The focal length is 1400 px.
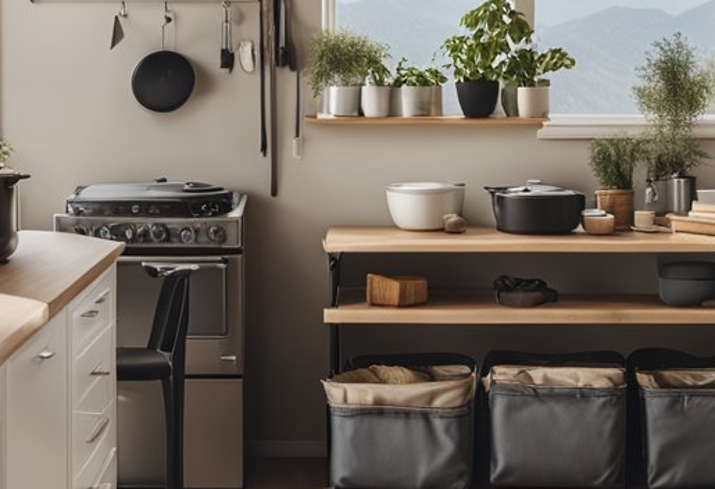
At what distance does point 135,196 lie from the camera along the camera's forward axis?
4.53 m

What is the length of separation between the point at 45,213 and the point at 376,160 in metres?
1.21

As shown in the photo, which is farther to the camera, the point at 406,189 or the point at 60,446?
the point at 406,189

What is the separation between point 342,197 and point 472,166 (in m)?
0.48

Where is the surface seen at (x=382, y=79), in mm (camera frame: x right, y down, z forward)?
(89, -582, 4920)

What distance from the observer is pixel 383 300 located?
15.3 ft

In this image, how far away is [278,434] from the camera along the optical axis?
510 centimetres

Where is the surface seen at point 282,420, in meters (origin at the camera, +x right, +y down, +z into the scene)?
(-0.27, 0.64, 5.10)

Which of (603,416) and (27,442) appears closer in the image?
(27,442)

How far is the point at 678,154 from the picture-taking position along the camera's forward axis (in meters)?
4.83

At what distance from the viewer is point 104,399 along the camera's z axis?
134 inches

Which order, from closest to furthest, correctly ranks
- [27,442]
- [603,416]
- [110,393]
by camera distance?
[27,442], [110,393], [603,416]

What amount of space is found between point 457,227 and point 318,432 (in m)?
0.97

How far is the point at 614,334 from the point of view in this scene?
197 inches

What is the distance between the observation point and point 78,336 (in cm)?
312

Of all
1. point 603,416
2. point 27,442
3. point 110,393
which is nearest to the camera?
point 27,442

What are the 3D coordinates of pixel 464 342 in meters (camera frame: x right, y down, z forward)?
(0.39, 0.35, 5.04)

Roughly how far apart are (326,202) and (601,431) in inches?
50.9

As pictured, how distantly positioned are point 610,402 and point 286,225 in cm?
134

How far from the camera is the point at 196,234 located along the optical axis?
4548 millimetres

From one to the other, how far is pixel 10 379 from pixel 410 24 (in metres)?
2.82

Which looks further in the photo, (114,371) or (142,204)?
(142,204)

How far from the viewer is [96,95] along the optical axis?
16.5 feet
